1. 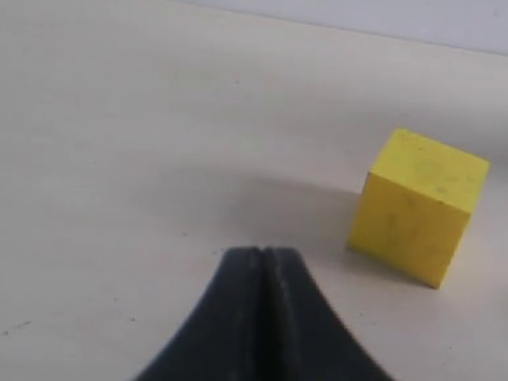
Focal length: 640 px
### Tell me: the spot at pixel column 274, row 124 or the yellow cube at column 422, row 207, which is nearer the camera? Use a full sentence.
Weighing the spot at pixel column 274, row 124 against the yellow cube at column 422, row 207 for camera distance, the nearer is the yellow cube at column 422, row 207.

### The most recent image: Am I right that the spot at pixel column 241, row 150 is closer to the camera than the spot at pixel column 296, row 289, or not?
no

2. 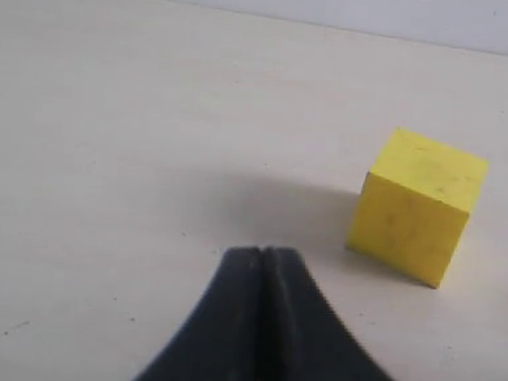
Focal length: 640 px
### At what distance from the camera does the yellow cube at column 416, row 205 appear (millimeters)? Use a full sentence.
The camera is separated from the yellow cube at column 416, row 205 by 365 mm.

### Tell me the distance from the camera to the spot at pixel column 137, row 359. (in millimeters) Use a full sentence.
The spot at pixel column 137, row 359 appears at a camera distance of 325 mm.

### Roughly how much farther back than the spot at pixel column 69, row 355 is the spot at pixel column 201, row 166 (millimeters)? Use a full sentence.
The range offset of the spot at pixel column 201, row 166 beyond the spot at pixel column 69, row 355 is 129 mm.

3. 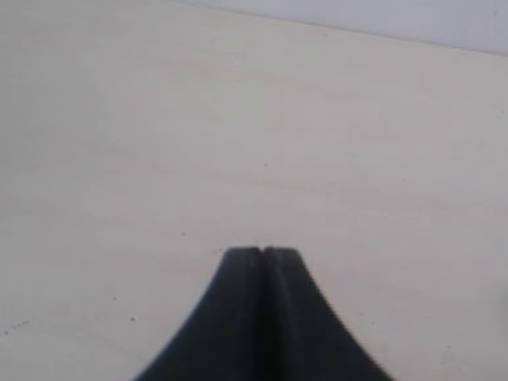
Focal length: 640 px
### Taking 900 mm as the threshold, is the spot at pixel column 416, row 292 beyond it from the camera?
no

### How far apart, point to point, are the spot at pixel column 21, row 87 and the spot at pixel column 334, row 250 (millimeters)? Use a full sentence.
A straight line from the spot at pixel column 21, row 87 to the spot at pixel column 334, row 250 would be 271 mm long.

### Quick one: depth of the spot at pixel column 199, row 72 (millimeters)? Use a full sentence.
The camera sees the spot at pixel column 199, row 72 at a depth of 552 mm.

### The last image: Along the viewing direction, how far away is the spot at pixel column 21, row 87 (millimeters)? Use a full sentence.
The camera's distance to the spot at pixel column 21, row 87 comes out to 493 mm.

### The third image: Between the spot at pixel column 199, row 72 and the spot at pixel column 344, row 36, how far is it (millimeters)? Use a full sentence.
From the spot at pixel column 344, row 36 to the spot at pixel column 199, row 72 it is 186 mm.

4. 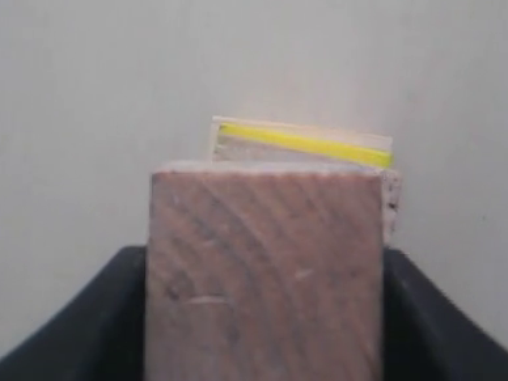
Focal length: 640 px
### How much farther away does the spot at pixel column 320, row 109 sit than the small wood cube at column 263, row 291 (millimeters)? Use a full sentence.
With the small wood cube at column 263, row 291 set to zero depth, the spot at pixel column 320, row 109 sits at 254 mm.

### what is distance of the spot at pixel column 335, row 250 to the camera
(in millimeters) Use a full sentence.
The spot at pixel column 335, row 250 appears at a camera distance of 107 mm.

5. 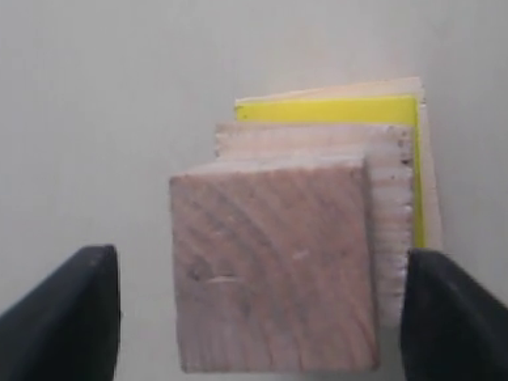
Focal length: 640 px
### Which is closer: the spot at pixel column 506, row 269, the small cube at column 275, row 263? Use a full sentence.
Between the spot at pixel column 506, row 269 and the small cube at column 275, row 263, the one closer to the camera is the small cube at column 275, row 263.

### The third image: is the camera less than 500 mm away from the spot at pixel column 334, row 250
yes

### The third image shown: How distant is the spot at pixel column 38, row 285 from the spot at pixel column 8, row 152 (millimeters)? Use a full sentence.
In the real scene, the spot at pixel column 8, row 152 and the spot at pixel column 38, row 285 are separated by 122 mm, point to point.

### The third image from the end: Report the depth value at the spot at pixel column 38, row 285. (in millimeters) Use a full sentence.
The picture puts the spot at pixel column 38, row 285 at a depth of 350 mm.

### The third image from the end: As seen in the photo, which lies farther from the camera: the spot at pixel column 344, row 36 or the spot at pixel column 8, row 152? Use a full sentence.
Looking at the spot at pixel column 344, row 36 and the spot at pixel column 8, row 152, the one further back is the spot at pixel column 344, row 36.

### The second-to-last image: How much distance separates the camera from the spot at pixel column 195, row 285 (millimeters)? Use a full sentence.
Looking through the camera, the spot at pixel column 195, row 285 is about 106 mm away.

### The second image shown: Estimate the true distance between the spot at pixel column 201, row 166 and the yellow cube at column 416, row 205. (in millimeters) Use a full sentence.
Going straight from the spot at pixel column 201, row 166 to the yellow cube at column 416, row 205 covers 156 mm.

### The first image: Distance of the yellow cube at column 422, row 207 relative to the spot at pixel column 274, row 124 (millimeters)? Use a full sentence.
The yellow cube at column 422, row 207 lies at a distance from the spot at pixel column 274, row 124 of about 173 mm.

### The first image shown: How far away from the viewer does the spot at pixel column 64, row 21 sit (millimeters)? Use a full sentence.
The depth of the spot at pixel column 64, row 21 is 586 mm.

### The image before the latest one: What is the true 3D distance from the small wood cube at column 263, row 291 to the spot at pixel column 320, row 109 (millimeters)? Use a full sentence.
The distance of the small wood cube at column 263, row 291 from the spot at pixel column 320, row 109 is about 263 mm.

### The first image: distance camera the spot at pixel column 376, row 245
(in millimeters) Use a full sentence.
The range from the camera to the spot at pixel column 376, row 245 is 396 mm.

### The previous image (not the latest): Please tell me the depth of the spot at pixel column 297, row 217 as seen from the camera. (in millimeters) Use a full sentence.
From the look of it, the spot at pixel column 297, row 217 is 107 mm from the camera.

